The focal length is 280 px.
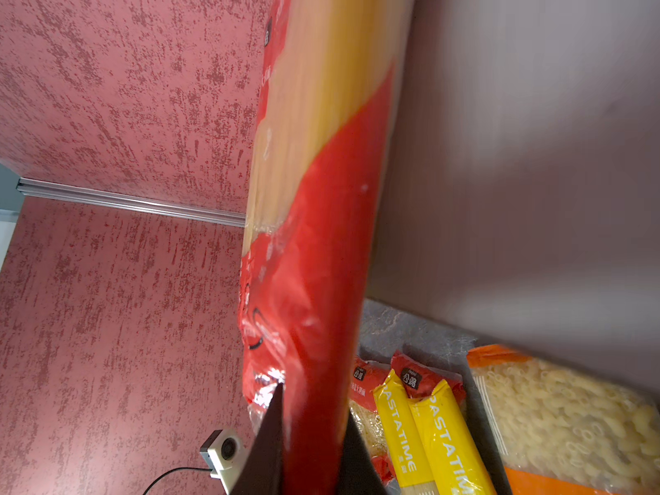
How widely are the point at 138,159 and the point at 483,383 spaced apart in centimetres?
74.5

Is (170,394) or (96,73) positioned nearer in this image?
(96,73)

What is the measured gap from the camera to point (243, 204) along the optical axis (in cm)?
82.3

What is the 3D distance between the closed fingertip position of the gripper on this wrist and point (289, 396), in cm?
3.7

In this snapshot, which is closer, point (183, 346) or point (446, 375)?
point (446, 375)

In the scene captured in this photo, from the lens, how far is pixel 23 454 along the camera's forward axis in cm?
59.6

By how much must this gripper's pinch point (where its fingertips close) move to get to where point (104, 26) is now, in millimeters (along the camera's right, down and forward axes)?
(-262, -298, 209)

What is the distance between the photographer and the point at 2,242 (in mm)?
660

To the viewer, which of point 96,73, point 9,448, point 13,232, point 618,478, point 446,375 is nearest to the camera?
point 618,478

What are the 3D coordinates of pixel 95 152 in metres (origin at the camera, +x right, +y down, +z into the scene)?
(-0.508, -0.192, 0.548)

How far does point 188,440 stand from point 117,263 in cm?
50.4

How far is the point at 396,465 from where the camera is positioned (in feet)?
1.632

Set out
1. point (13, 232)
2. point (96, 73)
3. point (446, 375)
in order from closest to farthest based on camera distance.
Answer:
1. point (96, 73)
2. point (446, 375)
3. point (13, 232)

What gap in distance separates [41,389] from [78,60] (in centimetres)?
74.2

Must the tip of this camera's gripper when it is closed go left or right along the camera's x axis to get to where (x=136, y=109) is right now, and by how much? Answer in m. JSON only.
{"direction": "left", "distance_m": 0.316}

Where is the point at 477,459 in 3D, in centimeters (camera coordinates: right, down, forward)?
(19.3, 26.4, 39.9)

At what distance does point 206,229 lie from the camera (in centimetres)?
87.2

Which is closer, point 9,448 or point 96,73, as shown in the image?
point 96,73

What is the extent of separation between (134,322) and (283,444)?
0.879 meters

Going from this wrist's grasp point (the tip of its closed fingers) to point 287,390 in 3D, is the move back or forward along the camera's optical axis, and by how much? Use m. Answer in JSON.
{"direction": "back", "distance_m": 0.032}

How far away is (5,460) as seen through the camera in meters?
0.582

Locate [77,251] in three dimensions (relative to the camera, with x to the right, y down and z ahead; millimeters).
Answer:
(-711, 10, 714)

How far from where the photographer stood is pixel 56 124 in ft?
1.513

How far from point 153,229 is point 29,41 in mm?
553

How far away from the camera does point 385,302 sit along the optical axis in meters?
0.085

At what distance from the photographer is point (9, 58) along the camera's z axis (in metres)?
0.335

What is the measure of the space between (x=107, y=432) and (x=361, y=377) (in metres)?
0.660
